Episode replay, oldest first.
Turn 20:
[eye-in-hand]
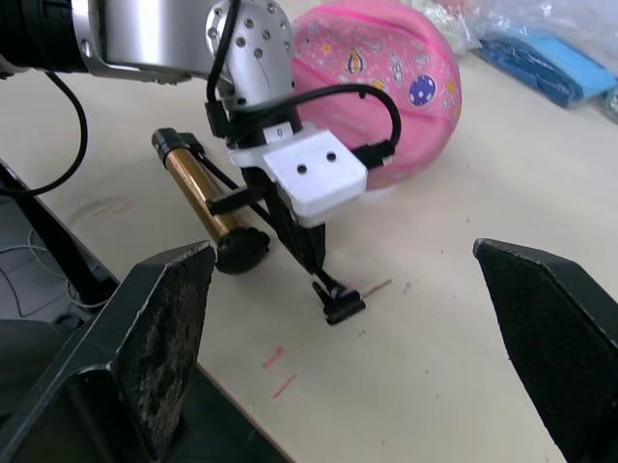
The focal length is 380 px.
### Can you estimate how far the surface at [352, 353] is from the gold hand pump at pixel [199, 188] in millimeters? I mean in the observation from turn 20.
About 183 mm.

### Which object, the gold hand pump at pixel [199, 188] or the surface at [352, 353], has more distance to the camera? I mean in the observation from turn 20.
The gold hand pump at pixel [199, 188].

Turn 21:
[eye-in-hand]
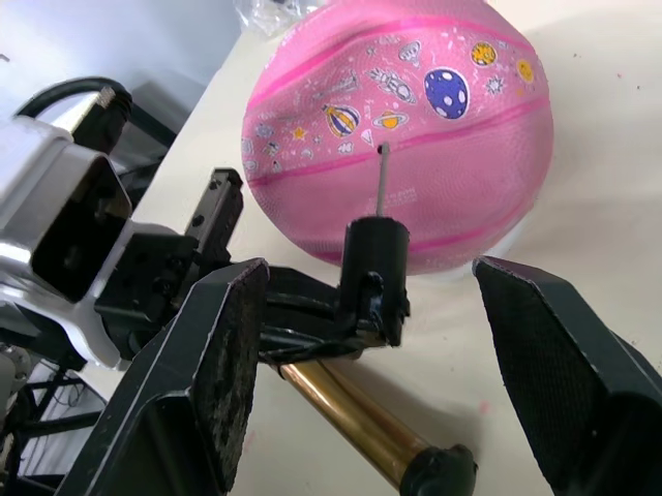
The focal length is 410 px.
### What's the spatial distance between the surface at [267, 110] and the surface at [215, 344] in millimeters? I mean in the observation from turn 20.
About 165 mm.

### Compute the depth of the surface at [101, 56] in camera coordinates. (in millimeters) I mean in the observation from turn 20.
About 212 mm.

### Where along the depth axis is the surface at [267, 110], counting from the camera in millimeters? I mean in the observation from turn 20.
About 236 mm.

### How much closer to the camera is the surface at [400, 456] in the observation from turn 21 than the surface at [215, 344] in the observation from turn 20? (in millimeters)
61 mm.

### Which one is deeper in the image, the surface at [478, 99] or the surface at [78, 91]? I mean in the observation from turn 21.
The surface at [478, 99].

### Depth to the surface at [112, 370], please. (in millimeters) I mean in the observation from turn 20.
About 55 mm.

